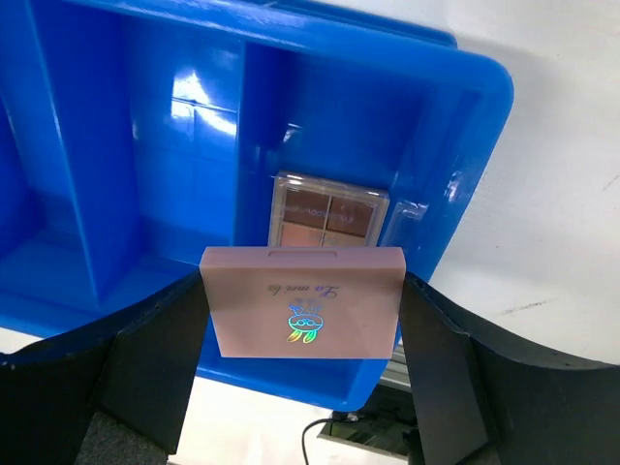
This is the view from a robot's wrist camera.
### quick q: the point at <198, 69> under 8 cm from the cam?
nope

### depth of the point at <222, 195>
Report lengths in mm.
around 244 mm

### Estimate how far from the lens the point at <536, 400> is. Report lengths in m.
around 0.056 m

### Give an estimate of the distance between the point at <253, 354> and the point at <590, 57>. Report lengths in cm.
around 20.4 cm

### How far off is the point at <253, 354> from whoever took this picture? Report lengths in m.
around 0.161 m

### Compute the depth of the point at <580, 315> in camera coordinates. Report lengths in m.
around 0.264 m

